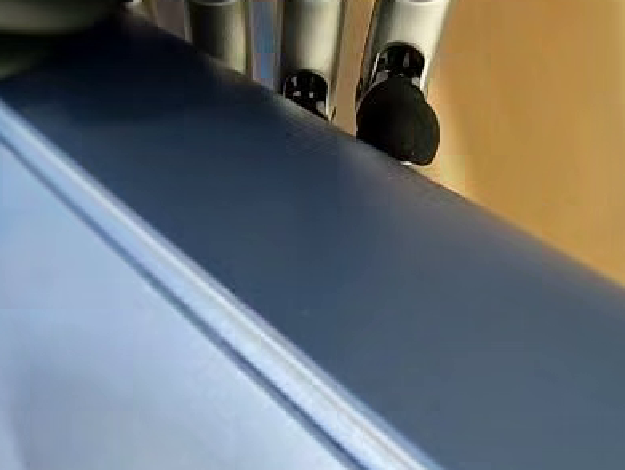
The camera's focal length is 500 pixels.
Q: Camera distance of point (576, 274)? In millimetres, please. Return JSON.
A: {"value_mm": 87}
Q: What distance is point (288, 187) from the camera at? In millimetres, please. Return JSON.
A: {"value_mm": 82}
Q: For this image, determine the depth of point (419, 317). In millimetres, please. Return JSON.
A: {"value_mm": 72}
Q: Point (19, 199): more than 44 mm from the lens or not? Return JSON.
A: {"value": true}
